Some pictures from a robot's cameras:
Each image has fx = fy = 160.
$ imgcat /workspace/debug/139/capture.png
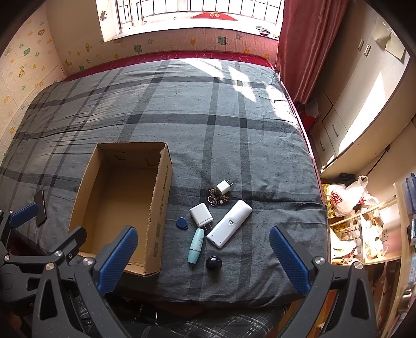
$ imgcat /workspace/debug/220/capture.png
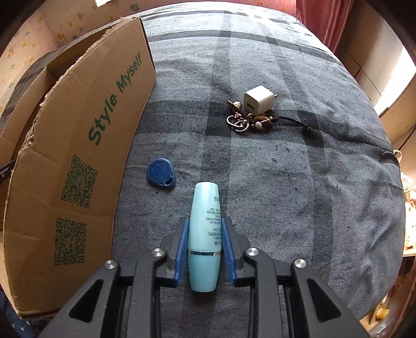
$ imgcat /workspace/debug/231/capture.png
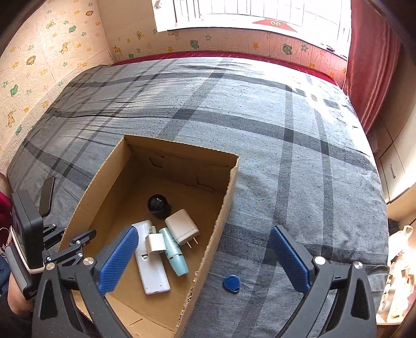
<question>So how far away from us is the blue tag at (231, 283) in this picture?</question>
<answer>22.0 centimeters</answer>
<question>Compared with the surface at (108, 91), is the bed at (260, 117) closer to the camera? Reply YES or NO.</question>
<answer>YES</answer>
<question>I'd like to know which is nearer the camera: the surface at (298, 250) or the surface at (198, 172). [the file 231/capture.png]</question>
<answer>the surface at (298, 250)</answer>
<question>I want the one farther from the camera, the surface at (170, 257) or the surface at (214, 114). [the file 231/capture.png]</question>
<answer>the surface at (214, 114)</answer>
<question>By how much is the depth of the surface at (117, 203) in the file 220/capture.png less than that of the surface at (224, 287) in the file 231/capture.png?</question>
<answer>7.6 centimeters</answer>
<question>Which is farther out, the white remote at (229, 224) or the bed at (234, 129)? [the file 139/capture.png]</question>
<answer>the bed</answer>
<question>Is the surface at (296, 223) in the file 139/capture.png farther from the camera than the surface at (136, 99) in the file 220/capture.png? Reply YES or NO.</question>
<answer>YES</answer>
